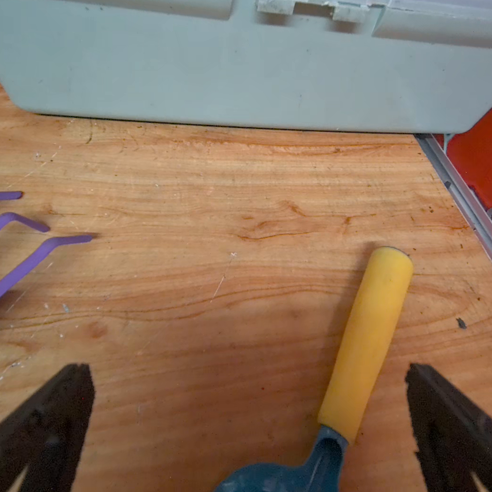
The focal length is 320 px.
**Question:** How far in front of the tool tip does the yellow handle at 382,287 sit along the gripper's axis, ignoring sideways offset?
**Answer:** 80 millimetres

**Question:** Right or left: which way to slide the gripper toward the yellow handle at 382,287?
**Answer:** right

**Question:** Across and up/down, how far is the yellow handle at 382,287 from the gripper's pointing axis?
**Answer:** 72 millimetres right / 34 millimetres down

